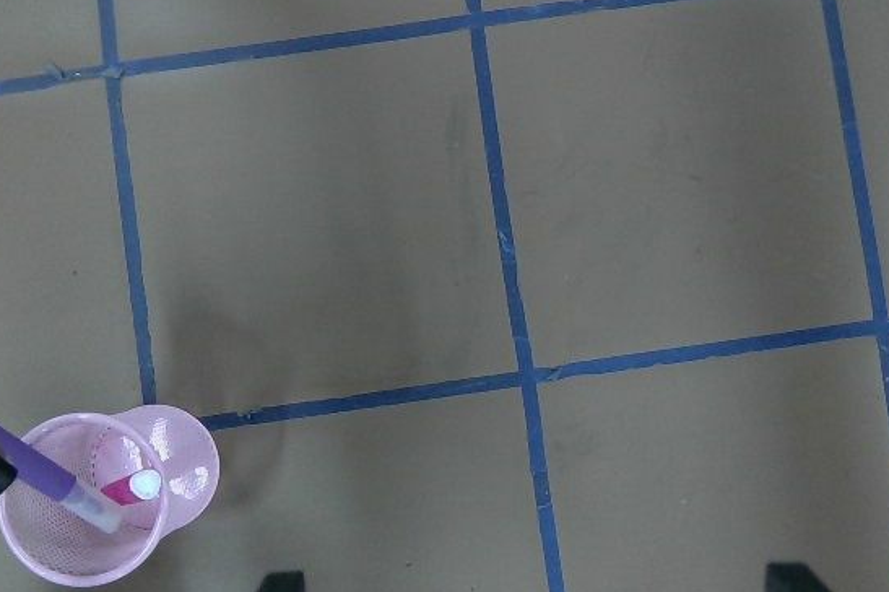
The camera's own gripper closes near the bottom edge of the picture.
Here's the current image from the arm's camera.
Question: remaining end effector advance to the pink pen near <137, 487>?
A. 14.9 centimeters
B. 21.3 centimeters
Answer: B

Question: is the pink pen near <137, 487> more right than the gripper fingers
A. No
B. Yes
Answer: A

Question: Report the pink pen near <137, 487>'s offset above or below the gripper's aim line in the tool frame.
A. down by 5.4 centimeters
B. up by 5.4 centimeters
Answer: A

